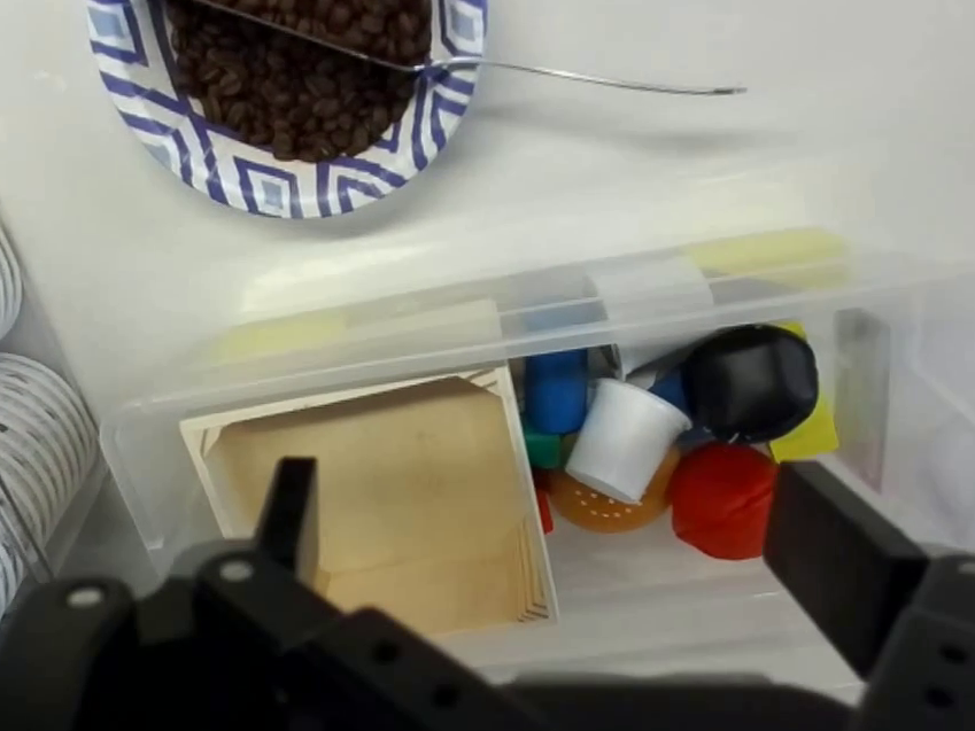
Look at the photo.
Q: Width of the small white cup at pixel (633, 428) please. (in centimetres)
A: I'd put it at 3.8 centimetres.
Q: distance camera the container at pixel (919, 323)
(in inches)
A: 13.6 inches, roughly.
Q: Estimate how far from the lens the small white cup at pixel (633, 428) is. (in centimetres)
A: About 38.1 centimetres from the camera.
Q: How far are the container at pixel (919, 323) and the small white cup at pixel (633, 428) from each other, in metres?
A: It comes to 0.121 metres.
